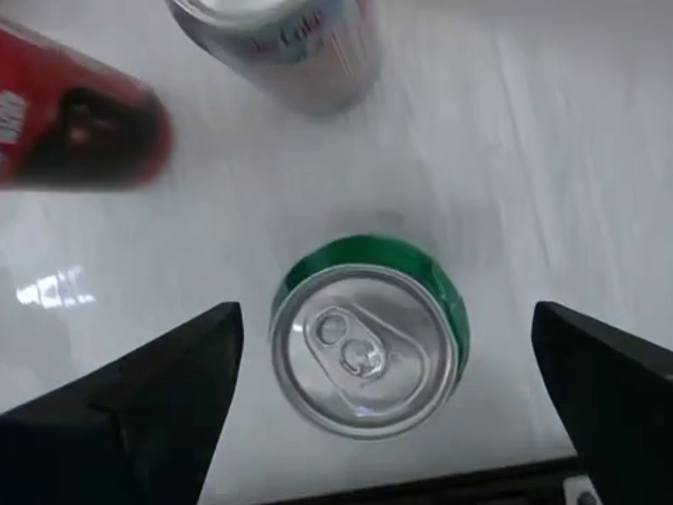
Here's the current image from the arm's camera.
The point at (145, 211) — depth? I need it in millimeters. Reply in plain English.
Looking through the camera, the point at (145, 211) is about 265mm away.
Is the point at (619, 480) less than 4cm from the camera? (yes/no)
no
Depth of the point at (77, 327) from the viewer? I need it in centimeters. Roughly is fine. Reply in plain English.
Seen from the camera, the point at (77, 327) lies at a depth of 28cm.
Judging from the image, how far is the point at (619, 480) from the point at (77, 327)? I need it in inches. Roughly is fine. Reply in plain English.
In the real scene, the point at (619, 480) and the point at (77, 327) are separated by 11in, point to point.
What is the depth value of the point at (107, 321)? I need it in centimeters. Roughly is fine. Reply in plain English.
Looking through the camera, the point at (107, 321) is about 28cm away.
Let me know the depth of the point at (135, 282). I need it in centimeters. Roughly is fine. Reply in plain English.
From the viewpoint of this photo, the point at (135, 282) is 27cm away.
